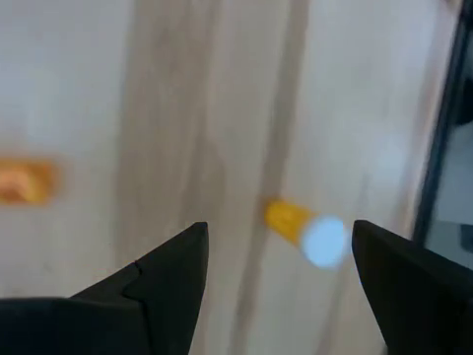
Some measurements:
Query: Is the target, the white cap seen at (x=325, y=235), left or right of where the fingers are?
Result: right
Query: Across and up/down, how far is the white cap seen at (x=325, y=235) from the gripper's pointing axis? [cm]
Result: right 2.7, down 2.5
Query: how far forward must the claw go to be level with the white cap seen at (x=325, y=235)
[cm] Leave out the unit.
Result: 4.4
